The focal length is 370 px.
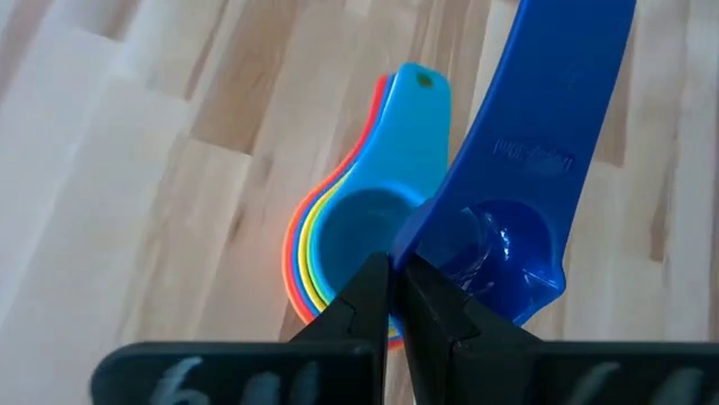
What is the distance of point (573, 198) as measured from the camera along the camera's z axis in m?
0.100

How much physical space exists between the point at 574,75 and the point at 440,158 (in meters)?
0.091

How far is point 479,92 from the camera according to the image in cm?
26.2

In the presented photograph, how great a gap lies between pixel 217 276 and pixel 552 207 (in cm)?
17.7

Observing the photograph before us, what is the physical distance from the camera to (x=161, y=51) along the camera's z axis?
21.8cm

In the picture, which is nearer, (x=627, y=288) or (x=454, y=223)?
(x=454, y=223)

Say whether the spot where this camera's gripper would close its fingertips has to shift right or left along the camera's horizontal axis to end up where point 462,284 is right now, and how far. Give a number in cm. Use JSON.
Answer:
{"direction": "right", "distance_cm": 2.1}

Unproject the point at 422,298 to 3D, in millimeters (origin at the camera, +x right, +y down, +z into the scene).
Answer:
(13, 19, 75)

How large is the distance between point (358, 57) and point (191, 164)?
0.421 feet

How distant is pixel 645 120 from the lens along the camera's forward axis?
292 mm

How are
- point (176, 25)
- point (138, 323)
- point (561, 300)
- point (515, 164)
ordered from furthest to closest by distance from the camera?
point (561, 300), point (176, 25), point (138, 323), point (515, 164)

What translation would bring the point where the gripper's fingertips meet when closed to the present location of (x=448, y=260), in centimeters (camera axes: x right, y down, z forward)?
(1.6, -0.2, 0.1)

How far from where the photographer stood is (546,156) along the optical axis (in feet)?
0.311

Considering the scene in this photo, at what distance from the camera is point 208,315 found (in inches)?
7.99

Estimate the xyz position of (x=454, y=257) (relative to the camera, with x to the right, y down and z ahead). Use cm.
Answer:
(2.8, 1.6, 11.1)

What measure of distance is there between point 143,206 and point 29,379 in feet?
0.327

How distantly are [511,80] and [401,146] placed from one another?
0.087m

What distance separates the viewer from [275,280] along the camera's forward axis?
213 mm

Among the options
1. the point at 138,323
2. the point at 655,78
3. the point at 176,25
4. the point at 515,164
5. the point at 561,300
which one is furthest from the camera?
the point at 655,78

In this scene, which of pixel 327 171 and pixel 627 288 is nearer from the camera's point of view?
pixel 327 171

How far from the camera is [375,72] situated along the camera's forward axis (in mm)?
247

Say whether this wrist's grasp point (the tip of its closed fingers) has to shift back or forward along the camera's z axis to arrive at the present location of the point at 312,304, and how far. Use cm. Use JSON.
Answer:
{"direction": "forward", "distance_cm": 4.6}

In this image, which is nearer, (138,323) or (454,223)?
(454,223)

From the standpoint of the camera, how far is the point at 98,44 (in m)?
0.211

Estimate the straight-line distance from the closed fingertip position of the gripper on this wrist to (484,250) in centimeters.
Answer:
2.9

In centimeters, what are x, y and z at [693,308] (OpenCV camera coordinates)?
(25.3, 7.8, 27.4)
